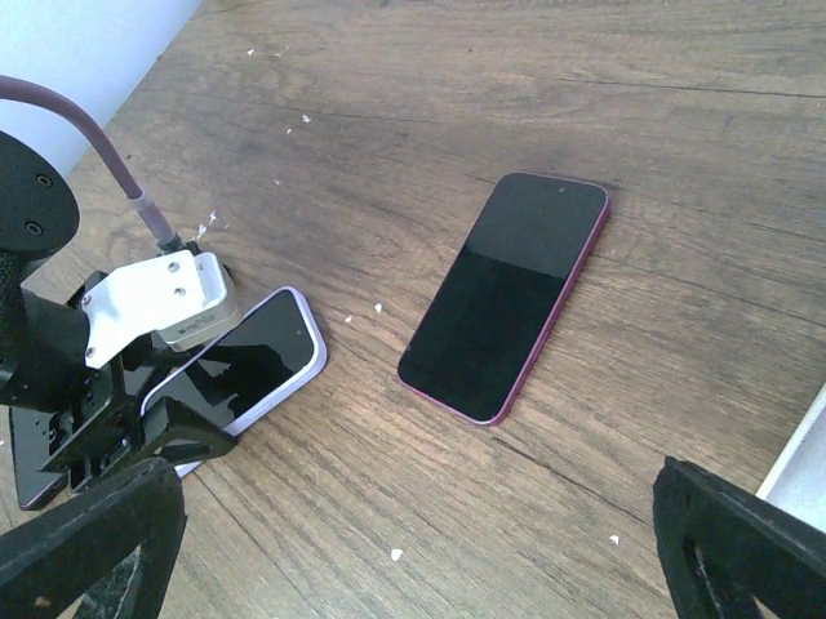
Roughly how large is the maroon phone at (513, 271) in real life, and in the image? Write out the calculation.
Real size ≈ 14.7 cm
Edge pixels: (443, 405), (562, 179)
Apparent size = √((562 − 443)² + (405 − 179)²) = 255 px
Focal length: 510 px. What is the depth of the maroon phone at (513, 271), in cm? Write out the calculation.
Distance from the camera = focal length × real size / apparent size = 510 × 14.7 / 255 = 29.4 cm
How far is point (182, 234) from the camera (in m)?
0.47
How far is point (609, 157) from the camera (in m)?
0.30
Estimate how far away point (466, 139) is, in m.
0.36
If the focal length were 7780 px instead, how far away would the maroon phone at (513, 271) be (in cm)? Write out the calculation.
Distance from the camera = focal length × real size / apparent size = 7780 × 14.7 / 255 = 448.5 cm
